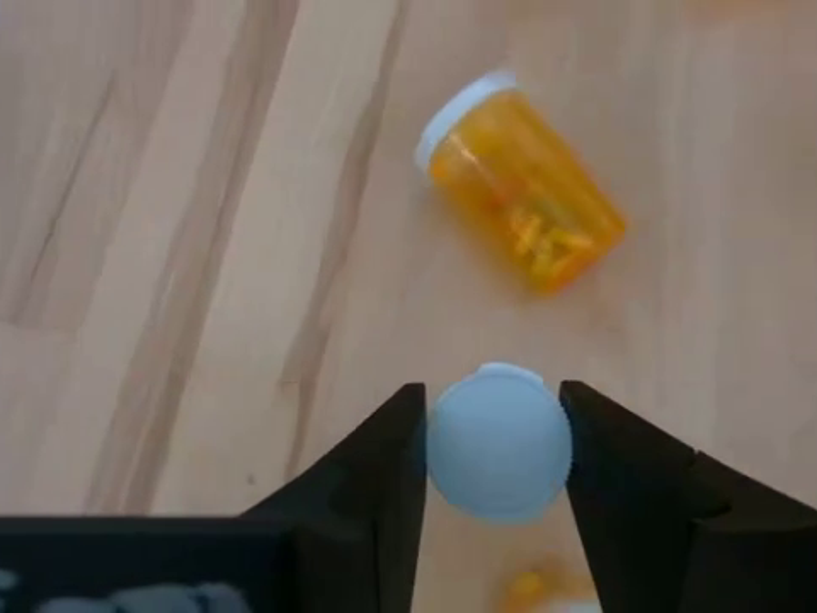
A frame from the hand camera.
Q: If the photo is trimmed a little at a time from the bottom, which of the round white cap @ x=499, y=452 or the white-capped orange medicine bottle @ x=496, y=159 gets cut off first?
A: the round white cap
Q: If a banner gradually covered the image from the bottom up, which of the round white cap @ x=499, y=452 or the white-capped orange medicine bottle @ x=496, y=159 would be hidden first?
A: the round white cap
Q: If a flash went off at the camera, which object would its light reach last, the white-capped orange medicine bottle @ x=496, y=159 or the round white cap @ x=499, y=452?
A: the white-capped orange medicine bottle
